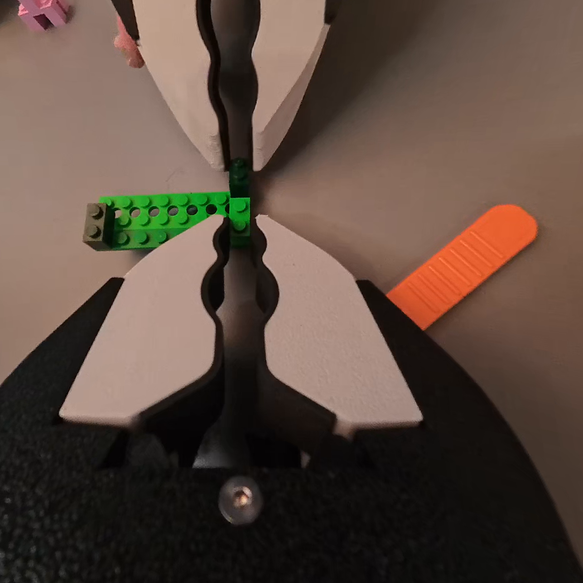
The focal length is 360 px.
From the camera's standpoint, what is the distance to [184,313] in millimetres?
83

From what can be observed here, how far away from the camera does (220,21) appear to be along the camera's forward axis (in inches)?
6.68

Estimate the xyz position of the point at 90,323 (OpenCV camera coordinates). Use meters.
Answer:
(-0.045, 0.007, 0.077)

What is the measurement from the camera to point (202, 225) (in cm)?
11.3

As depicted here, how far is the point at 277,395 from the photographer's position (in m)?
0.07

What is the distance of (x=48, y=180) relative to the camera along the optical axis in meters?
0.17

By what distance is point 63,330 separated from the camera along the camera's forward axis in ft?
0.24

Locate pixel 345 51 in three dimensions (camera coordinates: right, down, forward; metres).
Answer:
(0.023, -0.108, 0.157)

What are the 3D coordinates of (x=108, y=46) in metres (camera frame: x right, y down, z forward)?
(-0.104, -0.140, 0.178)

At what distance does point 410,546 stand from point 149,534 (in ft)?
0.11

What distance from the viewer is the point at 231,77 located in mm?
163

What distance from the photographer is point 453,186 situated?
0.14 m

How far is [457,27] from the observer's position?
0.497 ft

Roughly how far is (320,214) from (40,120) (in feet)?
0.55
